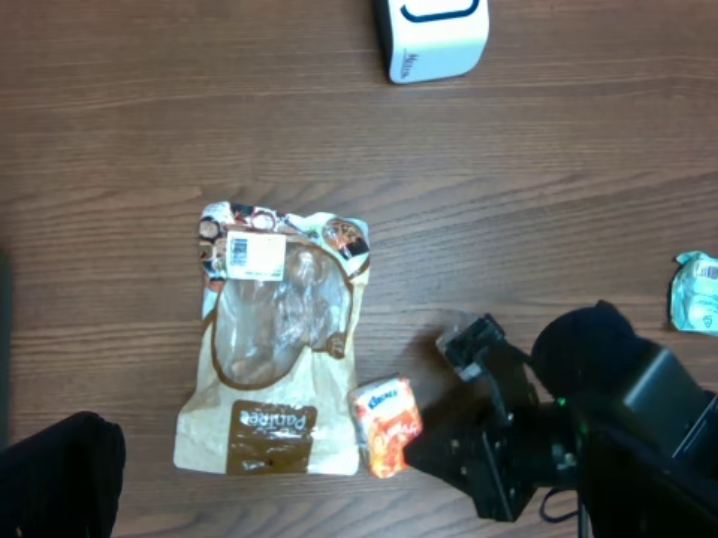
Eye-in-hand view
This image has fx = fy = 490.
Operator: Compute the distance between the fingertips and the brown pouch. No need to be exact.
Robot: about 13 inches
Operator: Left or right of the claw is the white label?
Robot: left
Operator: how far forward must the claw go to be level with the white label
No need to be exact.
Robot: about 12 inches
